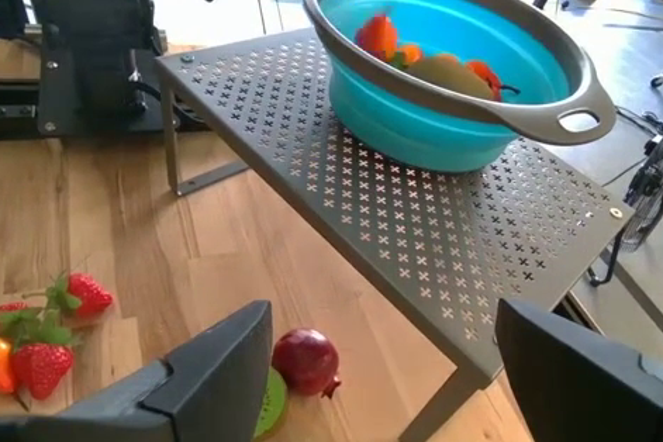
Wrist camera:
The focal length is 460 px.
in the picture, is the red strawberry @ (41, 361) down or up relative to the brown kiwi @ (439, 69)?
Down.
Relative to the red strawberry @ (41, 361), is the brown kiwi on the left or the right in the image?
Right.
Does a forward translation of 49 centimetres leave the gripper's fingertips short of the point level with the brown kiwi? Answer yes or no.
No.
